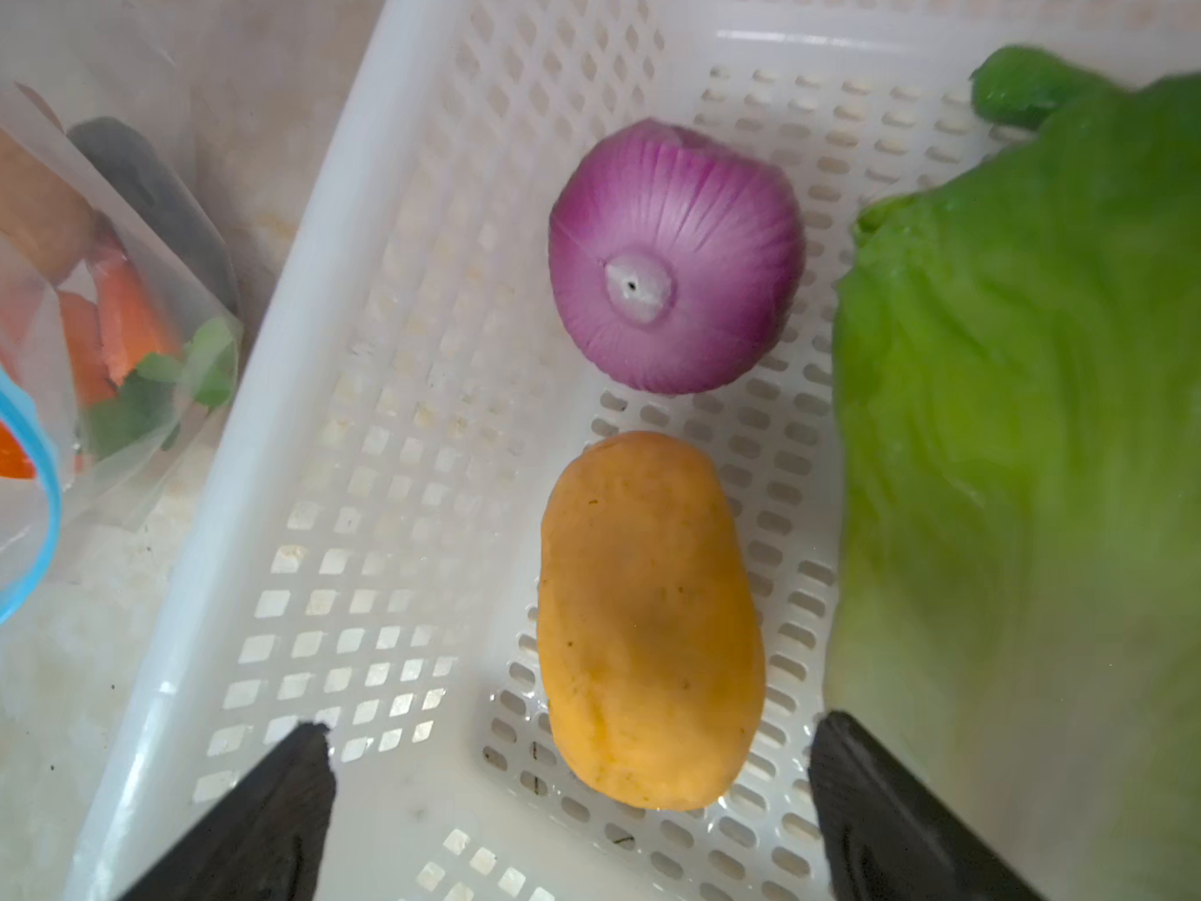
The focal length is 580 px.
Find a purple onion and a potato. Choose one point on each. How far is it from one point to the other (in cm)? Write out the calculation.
Purple onion: at (678, 217), depth ≈ 14.7 cm
Potato: at (649, 630), depth ≈ 13.6 cm
Offset across the image ≈ 9.4 cm
Depth offset = 14.7 − 13.6 = 1.1 cm
Distance = √(offset across the image² + depth offset²) = √(9.4² + 1.1²) = 9.5 cm
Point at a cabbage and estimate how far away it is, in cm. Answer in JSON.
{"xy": [1130, 634], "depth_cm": 8.8}
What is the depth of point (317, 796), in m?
0.091
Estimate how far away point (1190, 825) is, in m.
0.081
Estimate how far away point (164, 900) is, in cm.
6.2
